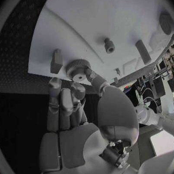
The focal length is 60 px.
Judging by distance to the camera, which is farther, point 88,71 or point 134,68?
point 134,68

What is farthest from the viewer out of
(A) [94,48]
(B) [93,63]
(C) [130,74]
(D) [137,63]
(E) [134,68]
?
(C) [130,74]

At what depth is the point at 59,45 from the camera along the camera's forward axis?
0.239 feet

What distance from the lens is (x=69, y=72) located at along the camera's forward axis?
12.1 centimetres

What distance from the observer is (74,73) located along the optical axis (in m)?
0.121

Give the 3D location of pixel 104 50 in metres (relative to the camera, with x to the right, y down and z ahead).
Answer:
(0.029, -0.049, 0.088)

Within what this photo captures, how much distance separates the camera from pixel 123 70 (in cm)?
20.8

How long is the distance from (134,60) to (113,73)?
9.5 centimetres

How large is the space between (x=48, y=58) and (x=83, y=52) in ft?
0.207

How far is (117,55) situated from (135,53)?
68 millimetres

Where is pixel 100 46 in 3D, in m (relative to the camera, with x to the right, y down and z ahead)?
(0.020, -0.049, 0.079)

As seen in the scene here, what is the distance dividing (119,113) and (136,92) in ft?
8.741

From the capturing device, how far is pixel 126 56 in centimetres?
11.7

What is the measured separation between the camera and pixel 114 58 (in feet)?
0.384

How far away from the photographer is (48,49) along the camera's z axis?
69mm

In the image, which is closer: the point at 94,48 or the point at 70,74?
the point at 94,48

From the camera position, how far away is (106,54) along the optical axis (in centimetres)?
9.8
